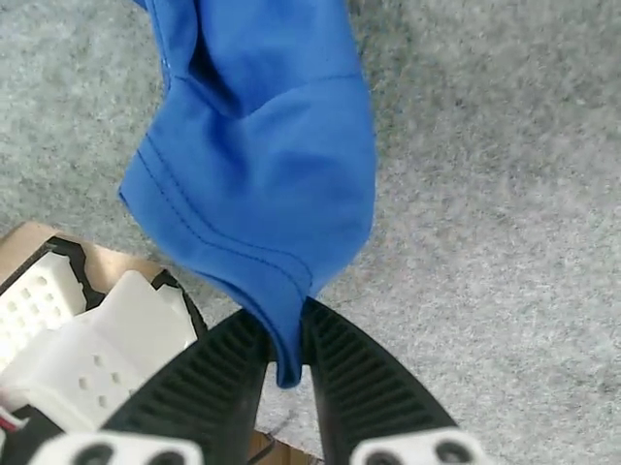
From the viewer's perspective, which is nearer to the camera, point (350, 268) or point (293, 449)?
point (350, 268)

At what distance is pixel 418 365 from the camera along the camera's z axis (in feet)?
0.819

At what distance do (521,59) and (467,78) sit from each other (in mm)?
23

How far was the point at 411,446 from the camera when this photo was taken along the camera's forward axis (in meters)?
0.073

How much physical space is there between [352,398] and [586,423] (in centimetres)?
25.4

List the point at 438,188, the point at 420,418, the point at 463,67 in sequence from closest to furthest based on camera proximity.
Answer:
the point at 420,418, the point at 463,67, the point at 438,188

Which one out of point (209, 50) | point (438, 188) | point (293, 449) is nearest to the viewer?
point (209, 50)

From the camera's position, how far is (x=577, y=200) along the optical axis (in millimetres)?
213

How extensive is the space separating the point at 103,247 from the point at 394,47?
15.8cm

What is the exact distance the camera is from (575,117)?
19.7 cm

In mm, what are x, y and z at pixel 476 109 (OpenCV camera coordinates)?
(69, -54, 194)

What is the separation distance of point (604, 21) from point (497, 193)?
0.082 metres

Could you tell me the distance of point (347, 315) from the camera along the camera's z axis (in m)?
0.232

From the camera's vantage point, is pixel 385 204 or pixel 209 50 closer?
pixel 209 50

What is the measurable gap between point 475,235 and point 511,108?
0.062 metres

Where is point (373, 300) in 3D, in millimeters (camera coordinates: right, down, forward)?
(28, 36, 230)

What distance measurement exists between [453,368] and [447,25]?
0.180m

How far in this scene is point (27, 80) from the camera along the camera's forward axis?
182 millimetres

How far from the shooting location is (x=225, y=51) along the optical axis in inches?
6.29

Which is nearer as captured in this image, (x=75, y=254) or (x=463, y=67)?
(x=463, y=67)

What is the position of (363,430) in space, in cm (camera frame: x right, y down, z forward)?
(0.8, 3.7, 8.3)

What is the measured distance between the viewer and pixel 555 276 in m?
0.229

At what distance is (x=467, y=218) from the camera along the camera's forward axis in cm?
21.4
